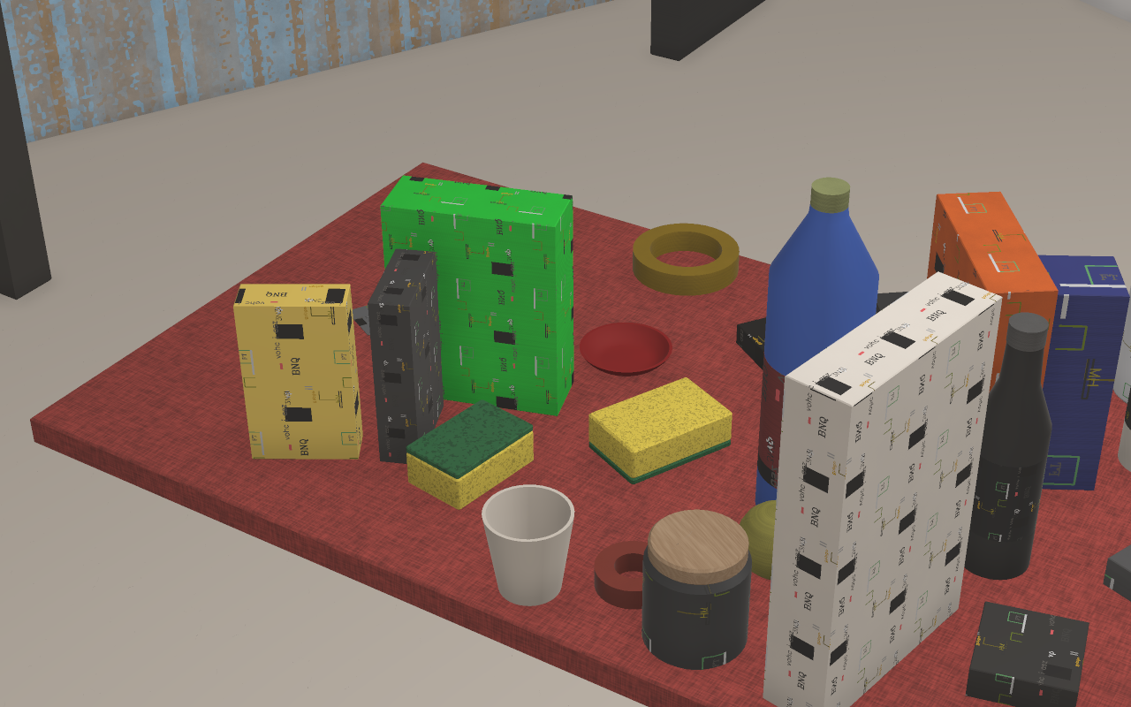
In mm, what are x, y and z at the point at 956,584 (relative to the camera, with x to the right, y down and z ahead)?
(311, 184, 1453)

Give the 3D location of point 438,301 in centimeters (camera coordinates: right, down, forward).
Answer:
(-11.6, -4.7, 167.5)

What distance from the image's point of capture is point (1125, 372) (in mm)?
1704

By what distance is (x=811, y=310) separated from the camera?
1439 millimetres

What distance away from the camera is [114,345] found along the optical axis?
3439 mm

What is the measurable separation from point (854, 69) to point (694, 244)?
263.4 cm

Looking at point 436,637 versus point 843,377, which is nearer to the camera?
point 843,377

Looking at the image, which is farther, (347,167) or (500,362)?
(347,167)

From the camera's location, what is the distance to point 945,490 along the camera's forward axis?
1368mm

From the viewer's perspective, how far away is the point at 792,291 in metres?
1.44

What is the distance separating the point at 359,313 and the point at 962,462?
720 millimetres

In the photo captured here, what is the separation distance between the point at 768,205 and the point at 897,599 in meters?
2.56

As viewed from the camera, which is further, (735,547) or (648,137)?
(648,137)

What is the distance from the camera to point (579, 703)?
2622mm

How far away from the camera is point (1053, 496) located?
1.60 m

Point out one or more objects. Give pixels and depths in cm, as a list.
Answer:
- box (299, 370): 160.3 cm
- cup (528, 559): 144.7 cm

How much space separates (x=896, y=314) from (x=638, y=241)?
0.67 metres

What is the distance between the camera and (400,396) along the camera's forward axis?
160.8 cm
